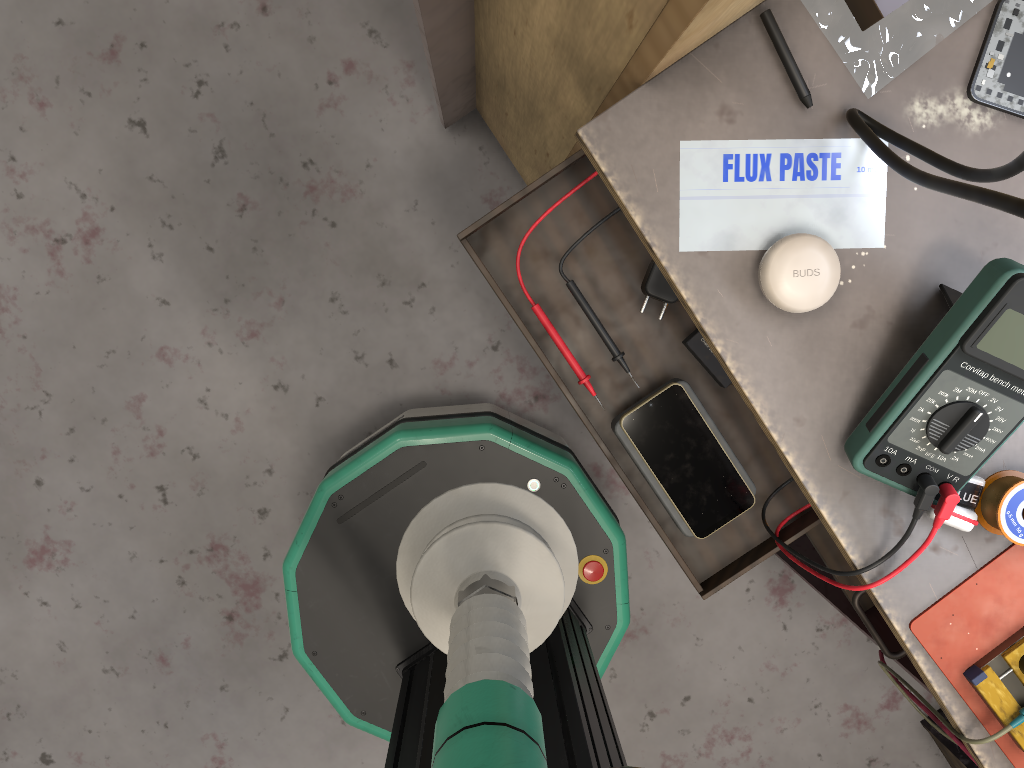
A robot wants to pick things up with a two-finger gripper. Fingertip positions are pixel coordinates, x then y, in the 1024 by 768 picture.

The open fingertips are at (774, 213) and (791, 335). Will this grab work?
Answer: Yes

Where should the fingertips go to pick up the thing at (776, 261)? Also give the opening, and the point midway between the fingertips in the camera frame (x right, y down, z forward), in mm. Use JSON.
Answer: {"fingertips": [[764, 220], [819, 326]], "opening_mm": 87, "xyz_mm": [201, -79, 537]}

